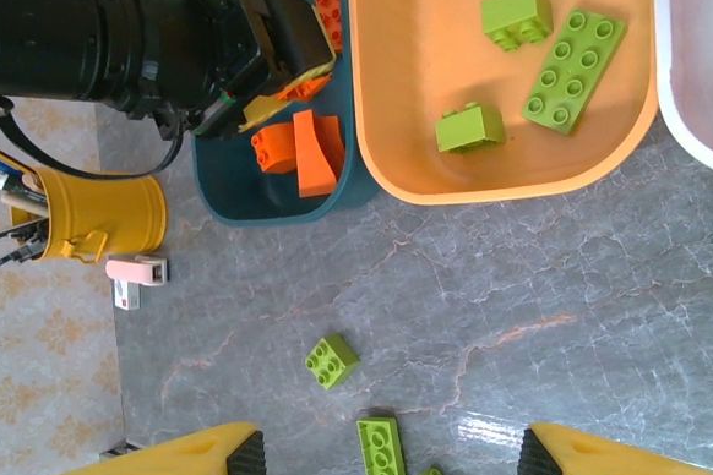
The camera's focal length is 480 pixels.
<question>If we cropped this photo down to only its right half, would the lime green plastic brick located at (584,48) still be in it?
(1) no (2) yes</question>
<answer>2</answer>
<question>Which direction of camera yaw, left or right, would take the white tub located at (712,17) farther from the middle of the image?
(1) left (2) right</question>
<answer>1</answer>
